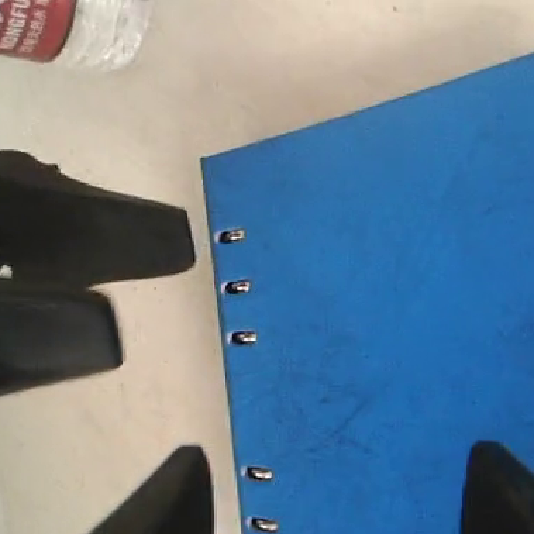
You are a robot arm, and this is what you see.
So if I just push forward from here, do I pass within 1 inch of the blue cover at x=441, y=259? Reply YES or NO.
NO
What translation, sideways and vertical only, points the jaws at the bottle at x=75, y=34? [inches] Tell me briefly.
Adjust 4.2 inches left and 3.0 inches up.
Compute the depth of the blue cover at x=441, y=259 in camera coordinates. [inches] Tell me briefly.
Looks like 7.7 inches.
